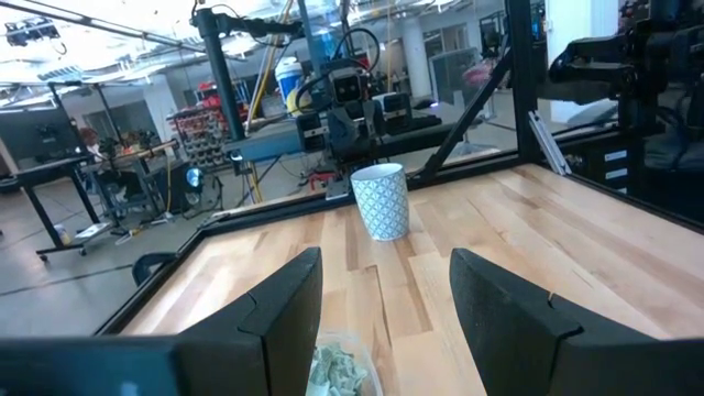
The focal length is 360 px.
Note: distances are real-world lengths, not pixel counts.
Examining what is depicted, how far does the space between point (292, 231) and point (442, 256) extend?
0.740 ft

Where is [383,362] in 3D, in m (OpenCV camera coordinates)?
(0.022, 0.124, 0.272)

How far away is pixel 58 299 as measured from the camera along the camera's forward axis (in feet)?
7.14

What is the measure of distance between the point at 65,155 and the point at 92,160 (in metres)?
0.26

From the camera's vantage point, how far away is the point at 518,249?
1.173 ft

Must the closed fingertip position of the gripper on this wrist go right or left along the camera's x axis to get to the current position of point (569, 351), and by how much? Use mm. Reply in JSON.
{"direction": "right", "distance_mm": 24}

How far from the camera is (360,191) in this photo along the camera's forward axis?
0.45 metres

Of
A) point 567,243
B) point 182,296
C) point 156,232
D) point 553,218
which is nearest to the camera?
point 567,243

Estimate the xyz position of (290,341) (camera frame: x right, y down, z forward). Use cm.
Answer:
(-1.3, 2.8, 7.1)

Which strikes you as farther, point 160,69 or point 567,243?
point 160,69

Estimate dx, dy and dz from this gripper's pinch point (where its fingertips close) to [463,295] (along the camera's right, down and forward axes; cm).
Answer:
(1.9, 0.6, -1.5)

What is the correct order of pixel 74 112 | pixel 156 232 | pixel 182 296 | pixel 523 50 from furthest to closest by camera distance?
pixel 74 112, pixel 156 232, pixel 523 50, pixel 182 296

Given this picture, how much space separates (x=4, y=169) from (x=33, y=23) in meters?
1.25

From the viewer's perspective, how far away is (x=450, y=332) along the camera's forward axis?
28.3cm

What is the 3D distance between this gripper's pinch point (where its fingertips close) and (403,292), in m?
0.24

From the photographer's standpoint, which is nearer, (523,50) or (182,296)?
(182,296)

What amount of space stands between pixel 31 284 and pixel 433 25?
357.3 cm

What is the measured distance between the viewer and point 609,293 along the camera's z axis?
280mm

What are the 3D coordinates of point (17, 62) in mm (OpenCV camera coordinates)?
(-2874, -1182, 3005)

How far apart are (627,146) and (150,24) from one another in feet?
12.36

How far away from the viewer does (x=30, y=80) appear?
3065mm

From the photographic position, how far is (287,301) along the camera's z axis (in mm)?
71

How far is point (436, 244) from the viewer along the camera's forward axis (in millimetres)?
396

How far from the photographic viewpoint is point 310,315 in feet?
0.29

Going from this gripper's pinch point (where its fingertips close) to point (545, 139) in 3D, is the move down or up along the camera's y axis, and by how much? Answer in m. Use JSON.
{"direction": "up", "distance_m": 0.126}

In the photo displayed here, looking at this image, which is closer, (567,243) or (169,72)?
(567,243)

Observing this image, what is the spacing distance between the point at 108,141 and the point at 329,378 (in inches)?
151.15
